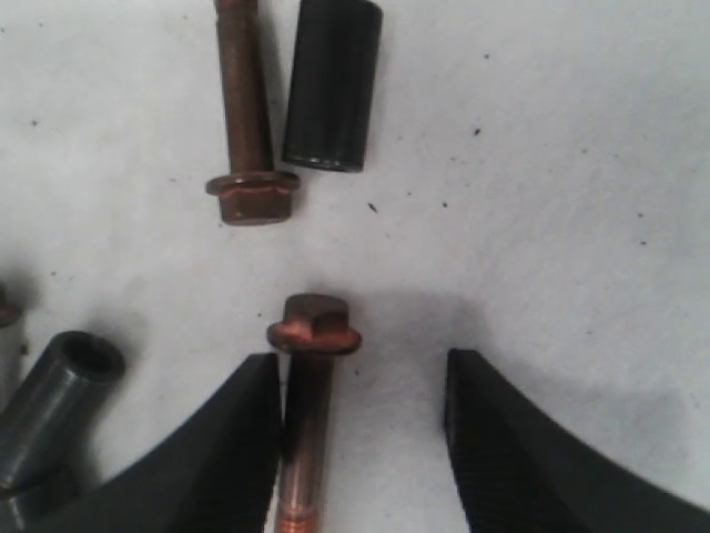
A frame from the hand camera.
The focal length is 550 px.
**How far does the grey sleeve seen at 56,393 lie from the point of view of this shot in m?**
0.120

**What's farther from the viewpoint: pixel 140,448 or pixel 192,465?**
pixel 140,448

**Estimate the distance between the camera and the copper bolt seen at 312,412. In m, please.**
0.117

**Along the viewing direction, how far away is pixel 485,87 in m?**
0.119

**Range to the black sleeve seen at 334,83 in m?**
0.108

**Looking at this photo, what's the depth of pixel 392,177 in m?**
0.123

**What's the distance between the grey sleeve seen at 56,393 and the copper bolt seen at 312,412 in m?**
0.056

